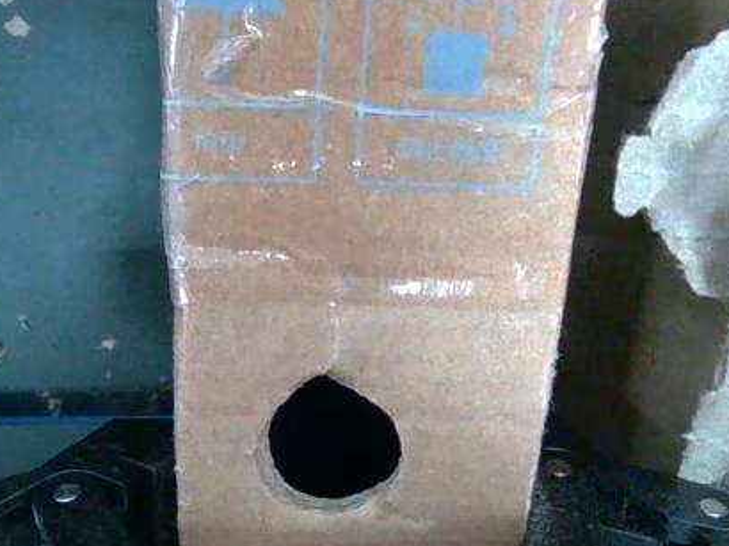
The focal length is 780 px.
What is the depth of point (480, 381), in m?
0.101
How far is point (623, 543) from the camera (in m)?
0.109
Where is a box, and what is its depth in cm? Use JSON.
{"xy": [381, 45], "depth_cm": 8.7}
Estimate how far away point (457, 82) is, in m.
0.089
